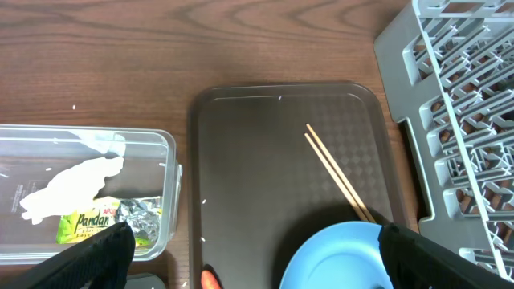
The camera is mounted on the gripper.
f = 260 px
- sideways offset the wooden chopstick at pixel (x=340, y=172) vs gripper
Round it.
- My estimate is 12 centimeters to the right.
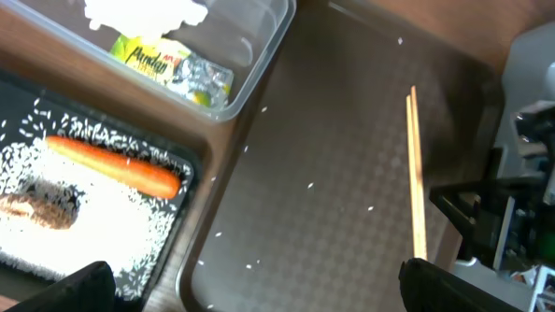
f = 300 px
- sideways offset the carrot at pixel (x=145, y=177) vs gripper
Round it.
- My estimate is 11 centimeters to the left.
